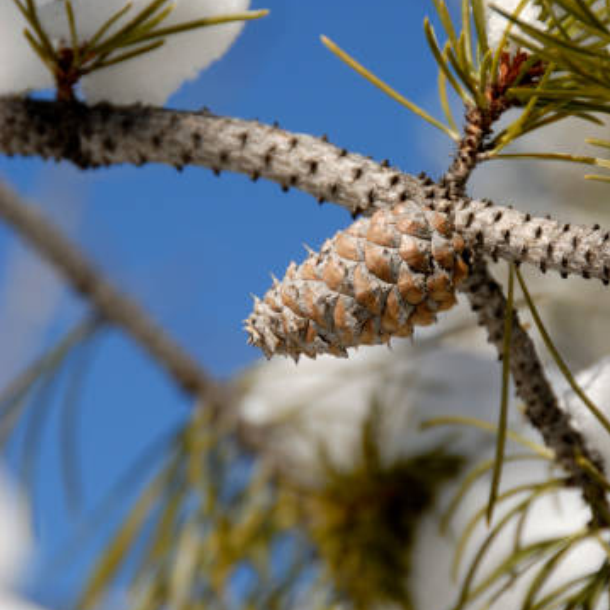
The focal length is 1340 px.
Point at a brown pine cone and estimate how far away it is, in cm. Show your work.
Location: (362, 286)
Endpoints: (250, 342), (461, 237)
Span in pixels = √((461 − 250)² + (342 − 237)²) = 236 px
Physical span ≈ 4.8 cm
Depth = focal length × physical span ÷ span in pixels = 1340 × 4.8 ÷ 236 = 27.3 cm
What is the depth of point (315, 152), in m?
0.30
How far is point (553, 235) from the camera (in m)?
0.27
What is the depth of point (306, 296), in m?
0.27
